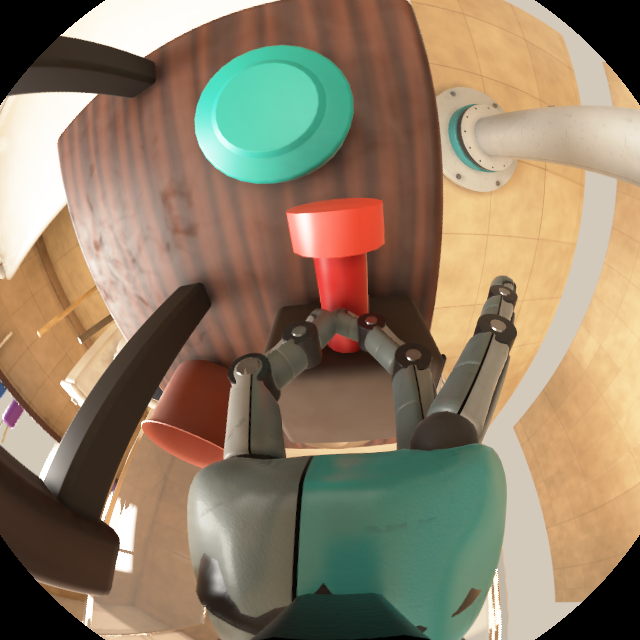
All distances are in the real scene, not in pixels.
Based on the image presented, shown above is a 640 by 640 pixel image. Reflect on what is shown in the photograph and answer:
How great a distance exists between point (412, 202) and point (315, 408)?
16.3cm

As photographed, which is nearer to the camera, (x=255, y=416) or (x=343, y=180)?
(x=255, y=416)

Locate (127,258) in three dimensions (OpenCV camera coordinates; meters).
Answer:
(-0.199, -0.064, 0.176)

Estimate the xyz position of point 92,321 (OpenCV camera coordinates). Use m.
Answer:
(-1.934, 0.013, 1.299)

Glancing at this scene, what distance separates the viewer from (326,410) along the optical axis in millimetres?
152

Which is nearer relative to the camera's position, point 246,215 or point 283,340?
point 283,340

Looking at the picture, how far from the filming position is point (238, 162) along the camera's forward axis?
0.110 m

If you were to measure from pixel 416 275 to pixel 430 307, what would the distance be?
39 mm

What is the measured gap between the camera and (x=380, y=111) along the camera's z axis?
10.9 cm

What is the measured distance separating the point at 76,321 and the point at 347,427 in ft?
8.139

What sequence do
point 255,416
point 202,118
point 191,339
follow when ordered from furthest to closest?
point 191,339 > point 202,118 > point 255,416

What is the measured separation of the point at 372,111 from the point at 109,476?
0.881ft

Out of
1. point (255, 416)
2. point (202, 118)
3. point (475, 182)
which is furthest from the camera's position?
point (475, 182)

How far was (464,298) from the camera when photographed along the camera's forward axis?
1075 millimetres

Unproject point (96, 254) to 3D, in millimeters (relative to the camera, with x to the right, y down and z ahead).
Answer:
(-257, -75, 171)

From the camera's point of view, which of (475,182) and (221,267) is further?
(475,182)

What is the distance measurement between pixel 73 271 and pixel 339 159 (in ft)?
6.933

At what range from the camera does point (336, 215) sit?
85mm

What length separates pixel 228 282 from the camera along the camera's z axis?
0.631 feet

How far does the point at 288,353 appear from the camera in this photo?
94 mm

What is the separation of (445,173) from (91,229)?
1069mm

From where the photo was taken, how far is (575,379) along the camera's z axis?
3.754 feet

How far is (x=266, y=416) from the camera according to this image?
0.069 meters
